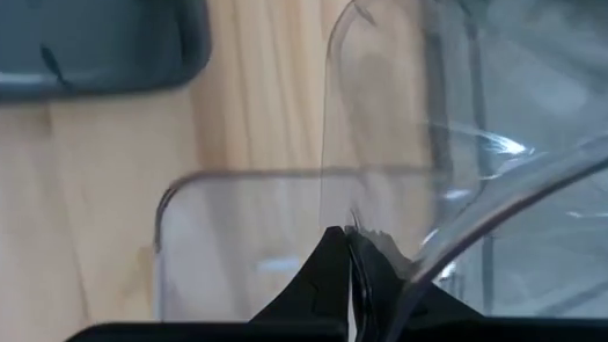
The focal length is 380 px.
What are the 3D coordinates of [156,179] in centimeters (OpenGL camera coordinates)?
(-13.2, -0.7, -34.2)

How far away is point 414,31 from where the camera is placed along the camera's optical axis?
410 millimetres

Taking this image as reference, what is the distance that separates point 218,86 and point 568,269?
1.178 ft

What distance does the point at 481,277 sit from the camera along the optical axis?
1.053 feet

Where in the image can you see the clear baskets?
[248,227]

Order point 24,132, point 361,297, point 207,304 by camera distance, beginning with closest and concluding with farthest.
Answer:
point 361,297 < point 24,132 < point 207,304

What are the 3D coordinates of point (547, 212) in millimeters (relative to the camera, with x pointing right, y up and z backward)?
(218, -37, -327)

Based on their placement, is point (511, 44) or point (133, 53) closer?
point (133, 53)

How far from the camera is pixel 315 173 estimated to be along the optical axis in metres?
0.41

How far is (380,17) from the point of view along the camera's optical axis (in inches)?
16.19

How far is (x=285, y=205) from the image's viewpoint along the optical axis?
39.5 centimetres

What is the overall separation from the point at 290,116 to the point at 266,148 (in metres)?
0.04

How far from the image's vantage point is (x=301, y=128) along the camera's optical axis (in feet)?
1.30

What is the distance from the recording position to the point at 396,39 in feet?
1.34

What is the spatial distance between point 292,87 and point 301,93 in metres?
0.01

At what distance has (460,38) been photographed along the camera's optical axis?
0.41 meters

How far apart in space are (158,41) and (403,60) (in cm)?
24.7

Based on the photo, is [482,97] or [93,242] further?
[482,97]
